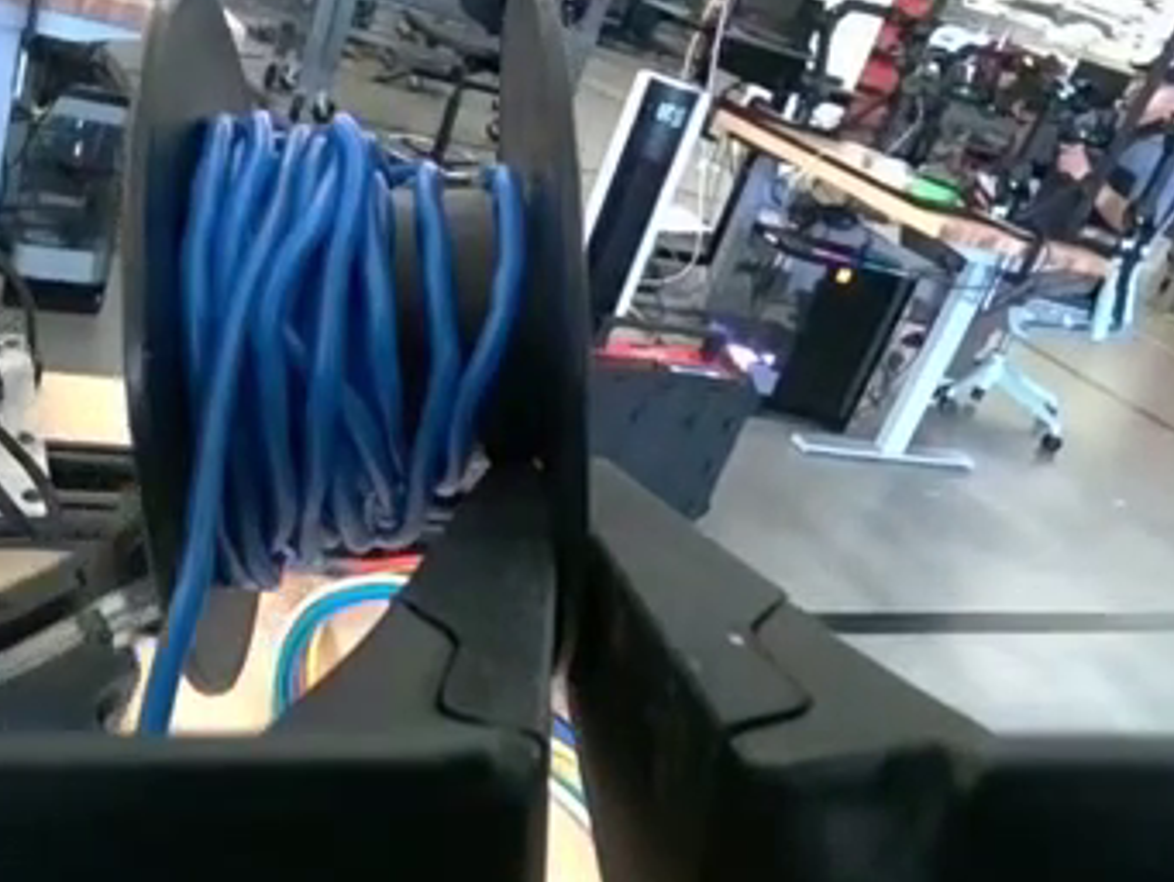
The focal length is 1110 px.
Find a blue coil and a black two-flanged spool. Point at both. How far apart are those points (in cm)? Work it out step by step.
Blue coil: pixel (332, 453), depth ~ 11.3 cm
Black two-flanged spool: pixel (194, 87), depth ~ 12.0 cm
Gap across the image ~ 4.2 cm
Depth gap = 12.0 - 11.3 = 0.7 cm
Distance = sqrt(gap across the image**2 + depth gap**2) = sqrt(4.2**2 + 0.7**2) = 4.3 cm
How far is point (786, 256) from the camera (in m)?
3.351
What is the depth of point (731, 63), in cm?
367.3
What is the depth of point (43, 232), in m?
2.489
